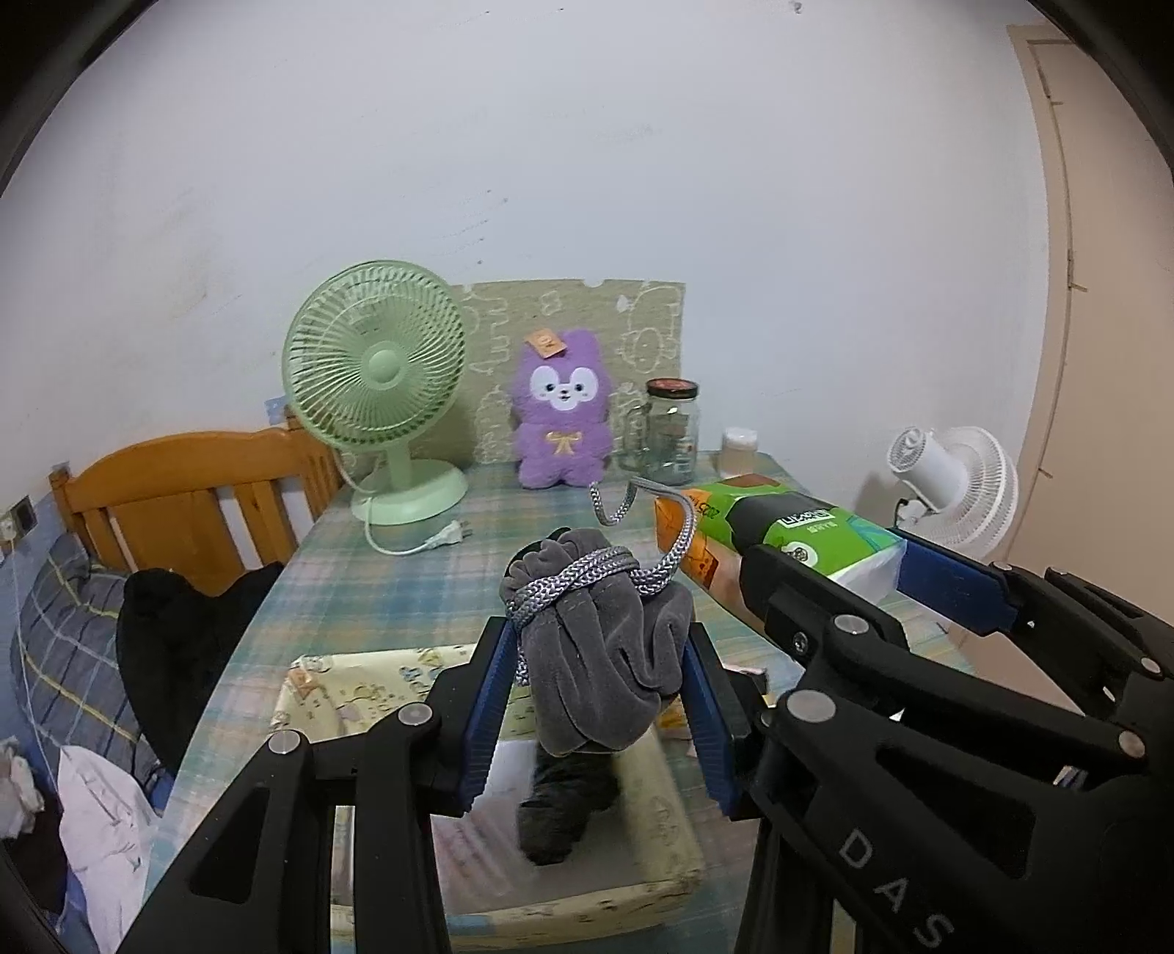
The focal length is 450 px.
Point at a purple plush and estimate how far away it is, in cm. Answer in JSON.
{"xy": [560, 395], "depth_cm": 58.9}
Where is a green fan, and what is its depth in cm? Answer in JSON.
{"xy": [373, 362], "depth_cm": 40.7}
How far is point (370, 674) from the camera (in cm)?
22.5
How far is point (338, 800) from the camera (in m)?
0.06
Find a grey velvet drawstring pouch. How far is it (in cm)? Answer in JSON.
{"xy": [605, 650], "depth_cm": 10.5}
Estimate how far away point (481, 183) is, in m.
0.50
